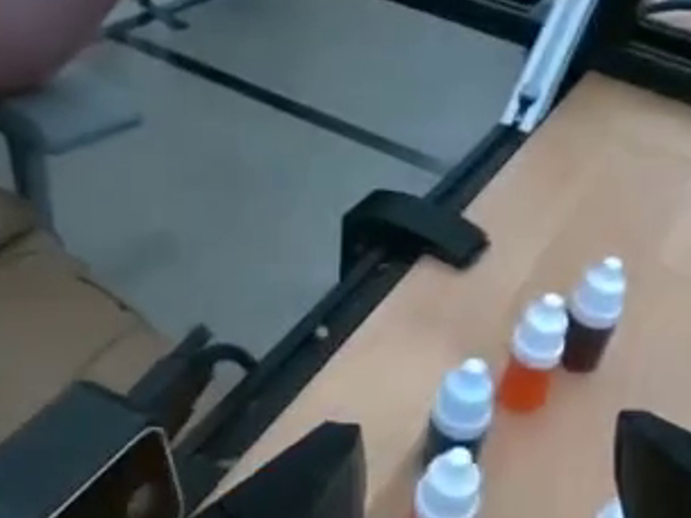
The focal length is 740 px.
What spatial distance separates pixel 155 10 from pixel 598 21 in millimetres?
2132

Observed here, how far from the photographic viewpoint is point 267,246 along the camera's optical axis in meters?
1.550

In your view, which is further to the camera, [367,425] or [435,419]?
[367,425]

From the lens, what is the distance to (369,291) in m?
0.306

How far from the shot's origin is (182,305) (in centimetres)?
140.5

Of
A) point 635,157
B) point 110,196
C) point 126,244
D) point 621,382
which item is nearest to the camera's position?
point 621,382

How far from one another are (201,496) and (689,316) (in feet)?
0.705

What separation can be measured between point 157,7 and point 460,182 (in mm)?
2225

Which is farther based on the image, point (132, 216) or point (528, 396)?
point (132, 216)

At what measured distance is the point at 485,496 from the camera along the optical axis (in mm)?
232

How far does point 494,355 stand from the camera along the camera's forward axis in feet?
0.922

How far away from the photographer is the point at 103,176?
171.2 centimetres

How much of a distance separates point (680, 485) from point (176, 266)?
145.5 cm

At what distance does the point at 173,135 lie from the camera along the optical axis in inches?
73.25

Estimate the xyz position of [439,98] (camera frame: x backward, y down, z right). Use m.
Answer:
(-2.128, -0.455, 0.274)

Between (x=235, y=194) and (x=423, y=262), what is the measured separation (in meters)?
1.398

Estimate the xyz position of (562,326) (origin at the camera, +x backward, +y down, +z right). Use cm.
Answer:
(-23.9, 2.2, 7.2)

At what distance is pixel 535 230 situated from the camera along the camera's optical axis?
0.345 m

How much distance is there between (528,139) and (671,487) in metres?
0.348

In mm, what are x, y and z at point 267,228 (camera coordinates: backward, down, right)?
(-1597, -62, -161)

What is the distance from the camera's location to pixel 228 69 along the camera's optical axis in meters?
2.158

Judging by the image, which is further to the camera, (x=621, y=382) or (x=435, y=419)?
(x=621, y=382)

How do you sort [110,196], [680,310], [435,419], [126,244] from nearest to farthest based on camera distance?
1. [435,419]
2. [680,310]
3. [126,244]
4. [110,196]
